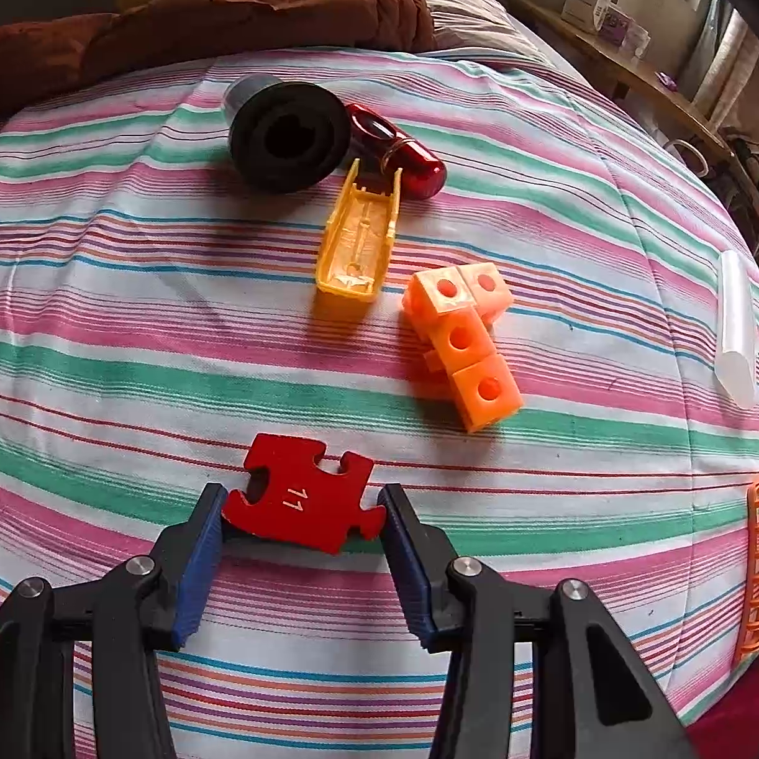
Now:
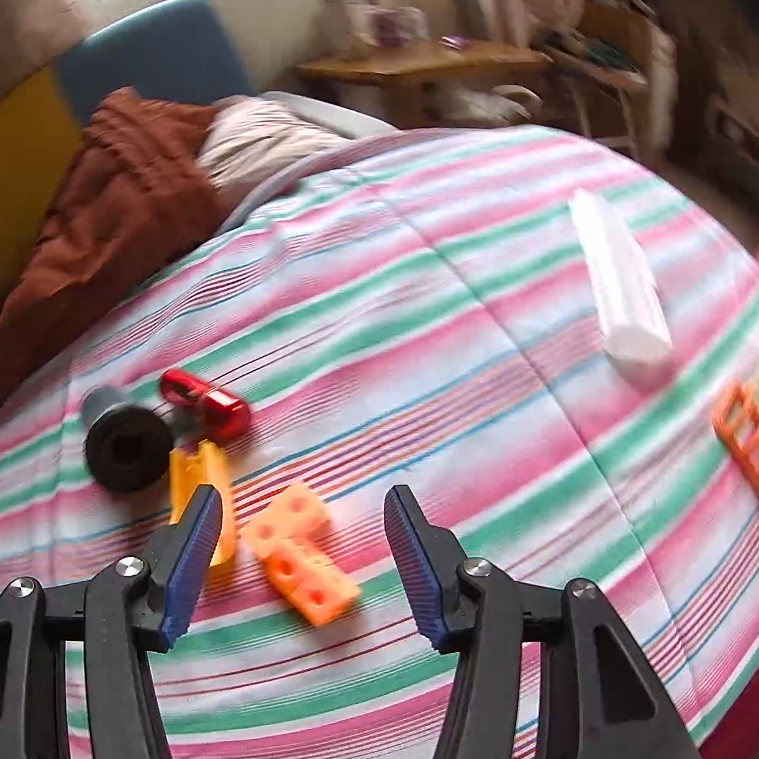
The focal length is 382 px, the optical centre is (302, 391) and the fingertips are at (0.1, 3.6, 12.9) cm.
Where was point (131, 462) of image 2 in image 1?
[285, 157]
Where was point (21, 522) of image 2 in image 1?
[59, 188]
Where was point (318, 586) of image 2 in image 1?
[496, 375]
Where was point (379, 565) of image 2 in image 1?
[528, 398]
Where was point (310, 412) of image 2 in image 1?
[496, 222]
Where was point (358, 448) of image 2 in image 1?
[533, 281]
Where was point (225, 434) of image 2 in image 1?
[410, 184]
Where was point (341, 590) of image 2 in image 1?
[516, 393]
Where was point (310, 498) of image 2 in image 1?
[500, 285]
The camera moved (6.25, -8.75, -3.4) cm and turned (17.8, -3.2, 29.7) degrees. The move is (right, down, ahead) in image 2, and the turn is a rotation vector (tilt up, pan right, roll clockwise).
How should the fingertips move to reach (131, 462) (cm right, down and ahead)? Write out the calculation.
In image 1: (285, 157)
Lens distortion: too large to triangulate
Depth: about 21.4 cm
Right of the camera: about -10.5 cm
Down from the camera: about 4.3 cm
Offset = (right, down, depth) - fingertips = (-10.5, 4.3, 21.4) - (0.1, 3.6, 12.9) = (-10.6, 0.7, 8.5) cm
If I closed now, would that point be between the fingertips? no
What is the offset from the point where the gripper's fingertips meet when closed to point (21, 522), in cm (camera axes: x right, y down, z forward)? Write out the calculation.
In image 1: (59, 188)
Lens distortion: too large to triangulate
Depth: about 23.8 cm
Right of the camera: about -23.2 cm
Down from the camera: about 10.8 cm
Offset = (right, down, depth) - fingertips = (-23.2, 10.8, 23.8) - (0.1, 3.6, 12.9) = (-23.3, 7.2, 10.9) cm
If I closed now, would that point be between the fingertips? no
